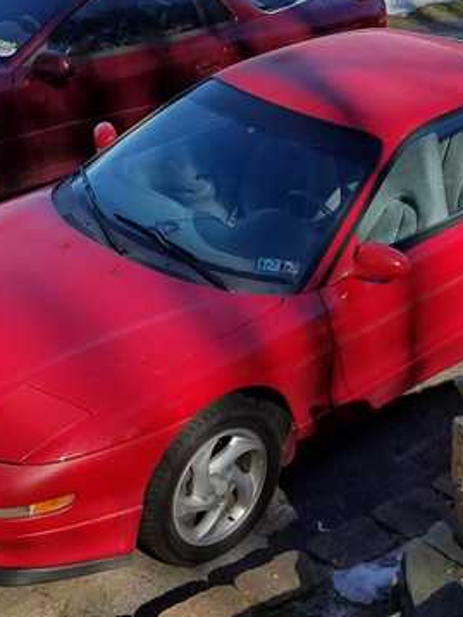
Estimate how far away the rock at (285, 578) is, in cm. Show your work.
Edge pixels: (244, 598), (315, 560)
Real span ~ 27.6 cm
Span in the image = sqrt((315 - 244)**2 + (598 - 560)**2) = 81 px
Focal length ~ 1250 px
Distance from the camera = focal length * real span / span in the image = 1250 * 27.6 / 81 = 425.9 cm
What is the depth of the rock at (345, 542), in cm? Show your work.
Edge pixels: (315, 557), (386, 530)
Real span ~ 28.2 cm
Span in the image = sqrt((386 - 315)**2 + (557 - 530)**2) = 76 px
Distance from the camera = focal length * real span / span in the image = 1250 * 28.2 / 76 = 463.8 cm
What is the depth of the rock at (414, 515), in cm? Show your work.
Edge pixels: (383, 526), (444, 499)
Real span ~ 25.3 cm
Span in the image = sqrt((444 - 383)**2 + (526 - 499)**2) = 67 px
Distance from the camera = focal length * real span / span in the image = 1250 * 25.3 / 67 = 472.0 cm
